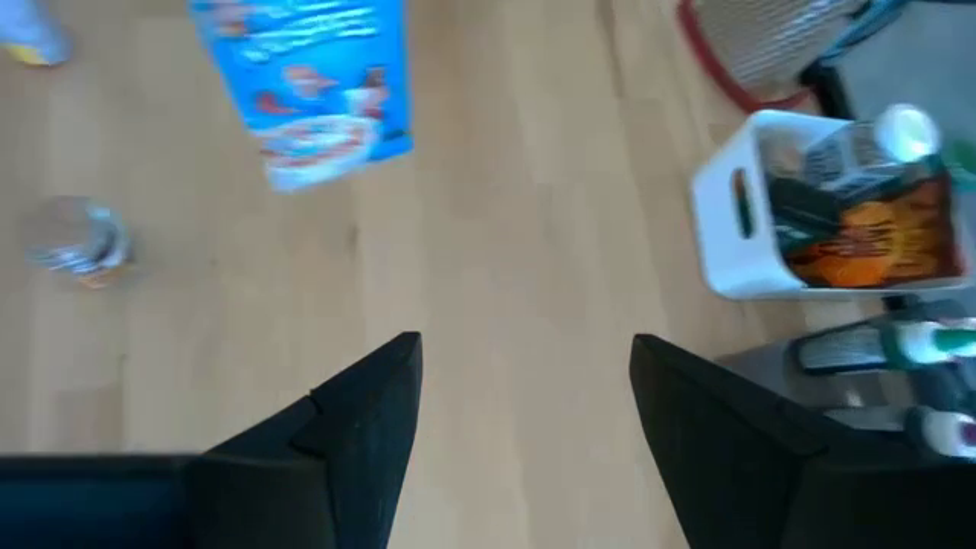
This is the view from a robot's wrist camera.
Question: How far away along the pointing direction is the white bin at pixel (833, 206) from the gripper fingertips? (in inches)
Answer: 10.4 in

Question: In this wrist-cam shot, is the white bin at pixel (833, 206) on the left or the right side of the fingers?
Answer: Right

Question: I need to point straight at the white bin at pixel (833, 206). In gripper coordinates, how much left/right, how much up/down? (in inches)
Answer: 9.8 in right; 1.1 in down

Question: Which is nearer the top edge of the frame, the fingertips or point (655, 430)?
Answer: The fingertips

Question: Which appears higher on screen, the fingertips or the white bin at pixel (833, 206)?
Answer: The white bin at pixel (833, 206)

